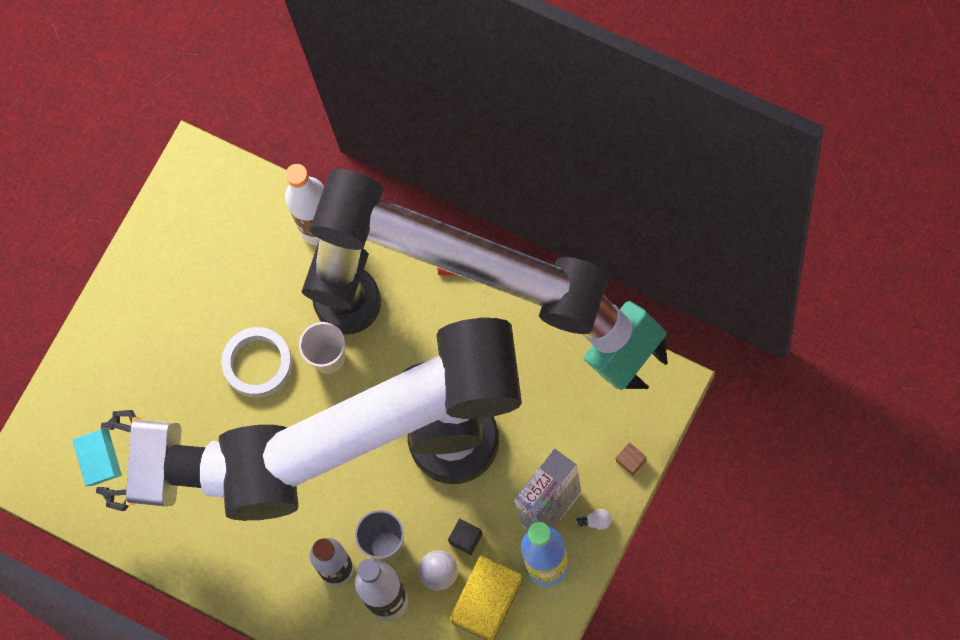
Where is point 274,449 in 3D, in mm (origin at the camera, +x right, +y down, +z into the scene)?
(-277, 175, 3332)

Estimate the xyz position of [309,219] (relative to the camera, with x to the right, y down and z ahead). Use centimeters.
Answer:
(-24.9, -14.6, 360.0)

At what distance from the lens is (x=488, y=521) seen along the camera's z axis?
3.571m

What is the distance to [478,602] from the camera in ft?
11.499

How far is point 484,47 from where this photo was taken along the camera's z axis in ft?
12.309

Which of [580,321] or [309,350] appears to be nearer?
[580,321]

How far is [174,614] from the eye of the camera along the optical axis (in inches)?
175.12

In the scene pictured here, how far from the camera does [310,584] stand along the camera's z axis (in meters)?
3.565

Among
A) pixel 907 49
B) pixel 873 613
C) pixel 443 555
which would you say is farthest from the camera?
pixel 907 49

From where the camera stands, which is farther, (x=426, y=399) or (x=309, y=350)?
(x=309, y=350)

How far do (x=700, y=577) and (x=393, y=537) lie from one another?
0.982 metres

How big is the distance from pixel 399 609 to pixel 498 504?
8.45 inches

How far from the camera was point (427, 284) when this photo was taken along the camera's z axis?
3683 millimetres

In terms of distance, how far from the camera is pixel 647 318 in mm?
3440

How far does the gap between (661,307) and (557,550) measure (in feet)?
4.011

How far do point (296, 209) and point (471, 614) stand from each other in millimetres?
635

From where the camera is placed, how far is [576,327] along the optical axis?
3.358m
